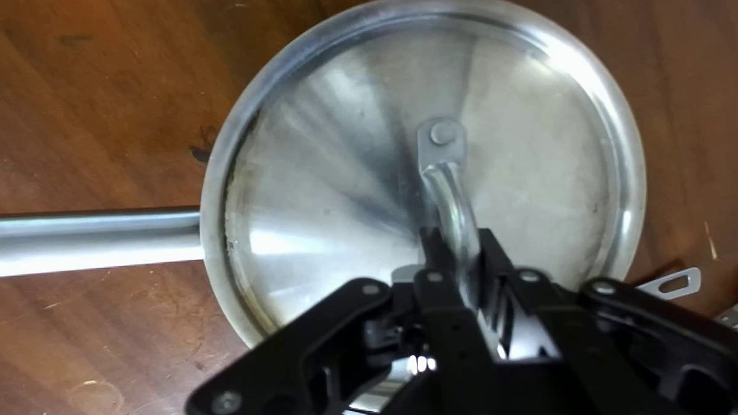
[request] Compute the depth of the silver lid at (324,193) in camera coordinates. (Unit: millimetres) Return JSON.
[reply] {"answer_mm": 180}
[request] In the actual world, the silver lid at (324,193) is how far from pixel (651,28), in millimetres? Return JSON.
[reply] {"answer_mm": 235}
[request] Find the real distance, not the image one, between pixel (256,375) and pixel (180,101). (Unit: millimetres) Return JSON.
[reply] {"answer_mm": 200}
[request] From the camera, how far is pixel (256,375), in millimetres? Return JSON.
[reply] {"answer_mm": 90}
[request] Give the depth of pixel (723,20) relative to the camera. (Unit: millimetres) Return JSON.
[reply] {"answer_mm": 279}
